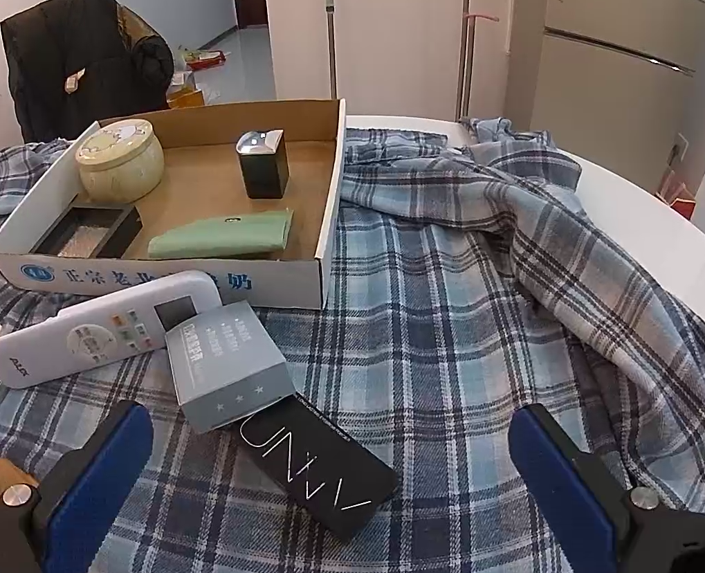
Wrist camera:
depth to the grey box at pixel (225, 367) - 6.5in
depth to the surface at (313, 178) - 12.4in
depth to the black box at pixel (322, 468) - 6.1in
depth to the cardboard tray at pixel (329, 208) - 8.9in
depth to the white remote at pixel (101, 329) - 7.4in
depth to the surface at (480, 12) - 50.0in
